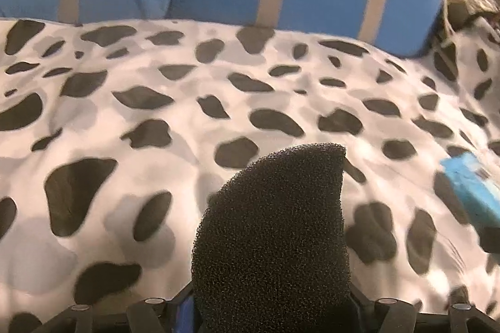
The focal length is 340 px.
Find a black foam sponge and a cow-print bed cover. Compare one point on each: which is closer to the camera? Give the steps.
Black foam sponge: pixel (270, 278), depth ≈ 11.0 cm
Cow-print bed cover: pixel (70, 155), depth ≈ 31.0 cm
Comparison: 11.0 < 31.0
Closer to the camera: black foam sponge
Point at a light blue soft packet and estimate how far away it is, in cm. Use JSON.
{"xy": [488, 206], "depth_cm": 22.3}
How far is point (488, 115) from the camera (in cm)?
58.5
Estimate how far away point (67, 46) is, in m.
0.474
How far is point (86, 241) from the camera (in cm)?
26.6
